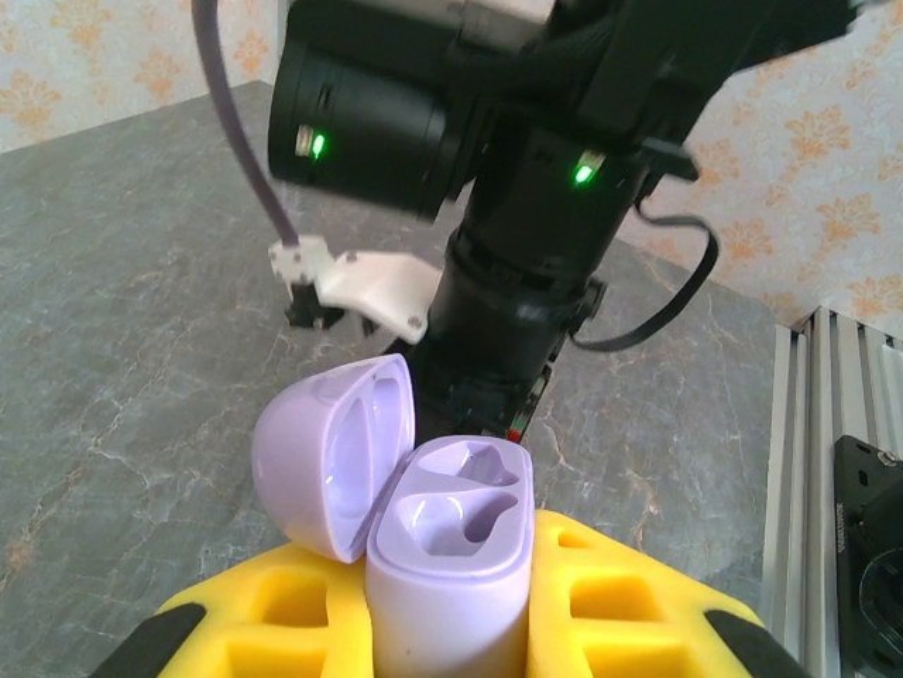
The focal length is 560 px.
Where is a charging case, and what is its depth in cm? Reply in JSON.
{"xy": [450, 544], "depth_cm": 7.5}
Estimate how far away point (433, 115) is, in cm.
17.1
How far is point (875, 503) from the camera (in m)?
0.374
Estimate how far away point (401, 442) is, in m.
0.097
